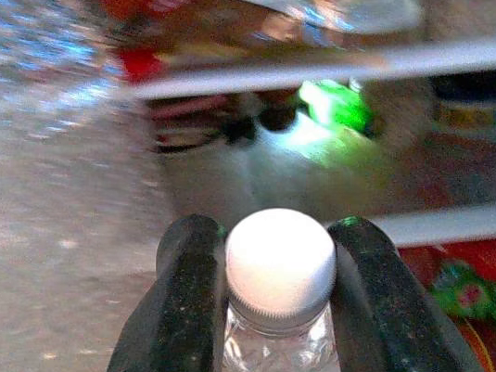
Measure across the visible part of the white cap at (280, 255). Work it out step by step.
Physical span: about 2.8 cm
Opposite edges: (280, 209), (280, 329)
Span in pixels = 329 - 209 = 120 px
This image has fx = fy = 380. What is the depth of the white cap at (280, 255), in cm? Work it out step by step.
Depth = focal length * physical span / span in pixels = 380 * 2.8 / 120 = 8.9 cm
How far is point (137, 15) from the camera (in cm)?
22.7
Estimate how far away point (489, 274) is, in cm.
43.7
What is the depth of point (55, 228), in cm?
18.8
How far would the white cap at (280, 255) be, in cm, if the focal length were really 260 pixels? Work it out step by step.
Depth = focal length * physical span / span in pixels = 260 * 2.8 / 120 = 6.1 cm
